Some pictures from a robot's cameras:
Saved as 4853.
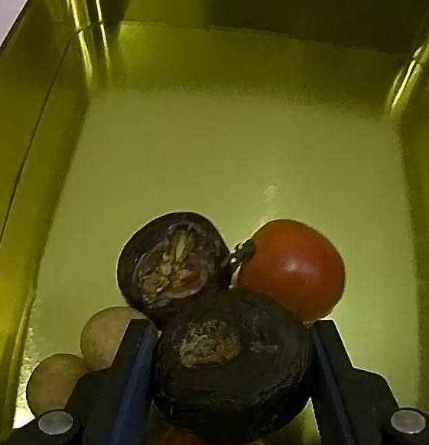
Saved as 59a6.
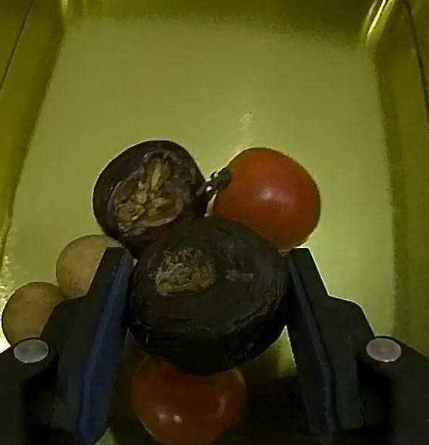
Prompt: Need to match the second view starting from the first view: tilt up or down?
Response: down

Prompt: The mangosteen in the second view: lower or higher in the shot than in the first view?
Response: higher

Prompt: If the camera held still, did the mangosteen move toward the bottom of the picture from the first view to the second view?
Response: no

